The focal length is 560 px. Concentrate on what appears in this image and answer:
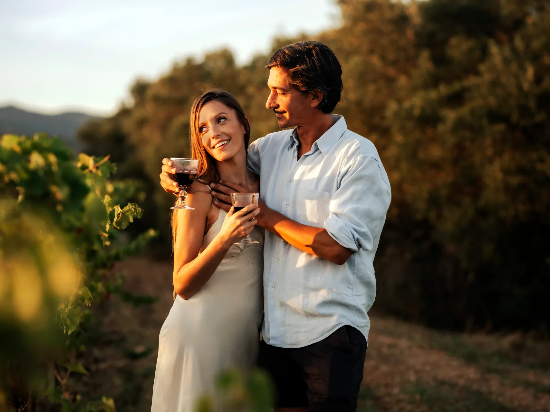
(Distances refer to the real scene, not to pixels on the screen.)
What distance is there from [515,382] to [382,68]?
34.3ft

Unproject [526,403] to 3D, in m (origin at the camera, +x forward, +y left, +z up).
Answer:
(6.71, -3.00, -2.36)

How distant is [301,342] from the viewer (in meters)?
3.01

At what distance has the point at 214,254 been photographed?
2952 mm

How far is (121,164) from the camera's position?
105 ft

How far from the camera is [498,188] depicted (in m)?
11.8

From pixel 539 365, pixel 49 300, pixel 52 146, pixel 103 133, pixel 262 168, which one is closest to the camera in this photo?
pixel 49 300

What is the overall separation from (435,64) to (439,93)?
1.97 meters

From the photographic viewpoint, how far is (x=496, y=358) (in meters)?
9.37

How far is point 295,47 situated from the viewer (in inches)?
128

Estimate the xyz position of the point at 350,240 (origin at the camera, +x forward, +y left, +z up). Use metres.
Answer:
(2.84, -0.38, -0.18)

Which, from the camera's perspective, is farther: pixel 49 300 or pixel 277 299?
pixel 277 299

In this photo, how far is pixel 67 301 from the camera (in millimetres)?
2233

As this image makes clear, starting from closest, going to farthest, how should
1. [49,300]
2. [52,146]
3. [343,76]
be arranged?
1. [49,300]
2. [52,146]
3. [343,76]

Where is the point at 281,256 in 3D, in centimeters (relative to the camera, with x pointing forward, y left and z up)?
(316, -3, -28)

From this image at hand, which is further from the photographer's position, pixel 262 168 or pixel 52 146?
pixel 262 168

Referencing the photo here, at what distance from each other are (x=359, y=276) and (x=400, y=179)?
1178cm

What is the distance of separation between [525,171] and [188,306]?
10.1 metres

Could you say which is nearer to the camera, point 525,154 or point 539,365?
point 539,365

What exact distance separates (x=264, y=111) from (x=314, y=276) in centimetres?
1668

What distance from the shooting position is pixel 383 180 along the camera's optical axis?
10.1ft

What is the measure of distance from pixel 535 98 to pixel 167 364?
10.4 m

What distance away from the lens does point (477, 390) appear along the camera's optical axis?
705 cm
